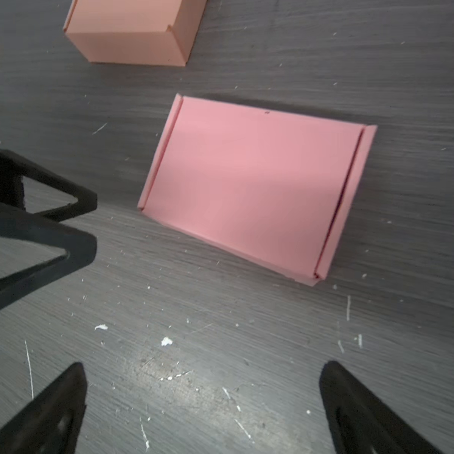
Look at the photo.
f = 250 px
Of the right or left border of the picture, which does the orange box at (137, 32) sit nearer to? Left.
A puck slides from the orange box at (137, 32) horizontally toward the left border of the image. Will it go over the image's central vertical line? No.
